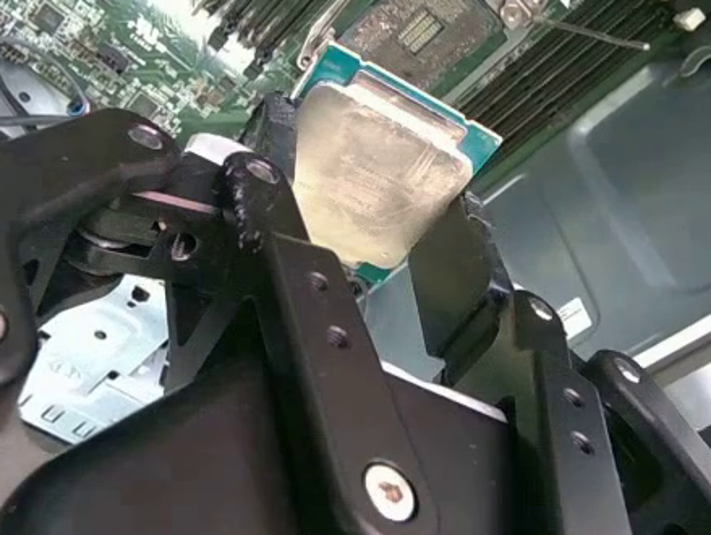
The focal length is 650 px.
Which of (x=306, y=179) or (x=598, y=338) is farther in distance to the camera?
(x=598, y=338)

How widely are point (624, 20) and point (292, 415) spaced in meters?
0.284

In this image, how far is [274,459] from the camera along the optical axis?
69 mm

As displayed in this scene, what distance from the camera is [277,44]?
0.956 feet

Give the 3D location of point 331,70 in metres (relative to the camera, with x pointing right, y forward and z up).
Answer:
(-0.005, 0.134, 0.042)

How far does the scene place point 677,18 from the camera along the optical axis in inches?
10.94

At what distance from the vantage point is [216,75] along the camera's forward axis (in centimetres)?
30.4

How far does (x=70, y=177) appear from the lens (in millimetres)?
84

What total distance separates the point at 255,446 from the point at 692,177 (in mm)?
241

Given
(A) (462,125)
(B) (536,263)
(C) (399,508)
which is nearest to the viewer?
(C) (399,508)

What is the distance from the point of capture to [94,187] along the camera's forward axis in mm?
87

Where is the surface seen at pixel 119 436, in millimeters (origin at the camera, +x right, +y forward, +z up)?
(-23, 63, -16)

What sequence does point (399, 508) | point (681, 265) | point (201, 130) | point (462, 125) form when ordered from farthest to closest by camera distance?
point (201, 130), point (681, 265), point (462, 125), point (399, 508)

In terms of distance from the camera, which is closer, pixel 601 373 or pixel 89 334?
pixel 601 373

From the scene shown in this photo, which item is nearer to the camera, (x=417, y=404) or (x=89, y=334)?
(x=417, y=404)

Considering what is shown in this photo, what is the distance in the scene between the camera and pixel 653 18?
0.941 feet

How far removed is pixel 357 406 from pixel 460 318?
0.064 m

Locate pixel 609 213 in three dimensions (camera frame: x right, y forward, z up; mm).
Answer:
(107, 276, 23)

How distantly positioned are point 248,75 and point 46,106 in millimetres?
110

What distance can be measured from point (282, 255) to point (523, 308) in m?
0.054

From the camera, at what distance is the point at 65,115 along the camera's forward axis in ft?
1.047

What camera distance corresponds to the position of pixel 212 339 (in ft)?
0.317

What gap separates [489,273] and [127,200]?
0.071 metres
